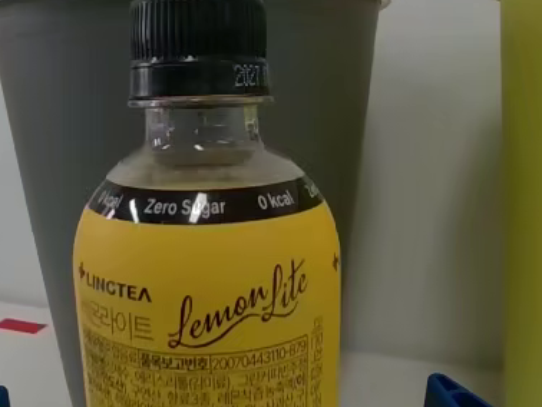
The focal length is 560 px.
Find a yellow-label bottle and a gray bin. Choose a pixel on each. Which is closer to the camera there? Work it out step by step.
Yellow-label bottle: pixel (207, 294), depth: about 10.6 cm
Gray bin: pixel (63, 70), depth: about 22.4 cm
Comparison: 10.6 < 22.4
Answer: yellow-label bottle
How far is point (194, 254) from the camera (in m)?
0.10
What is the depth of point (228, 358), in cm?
10.9
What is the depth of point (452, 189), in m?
0.37
